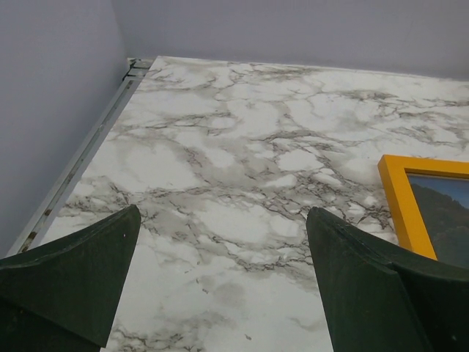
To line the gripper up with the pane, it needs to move 24.2 centimeters right.
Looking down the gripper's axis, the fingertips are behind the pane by 11.1 centimeters.
